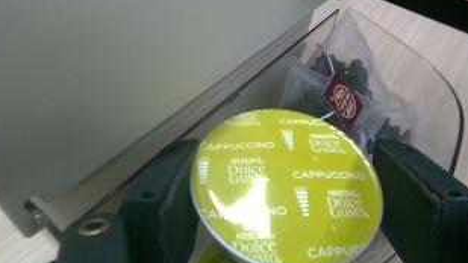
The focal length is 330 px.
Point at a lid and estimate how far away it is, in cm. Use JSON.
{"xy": [287, 191], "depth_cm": 7.9}
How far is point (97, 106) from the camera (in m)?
0.07
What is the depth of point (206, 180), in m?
0.08
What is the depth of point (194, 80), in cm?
10.2
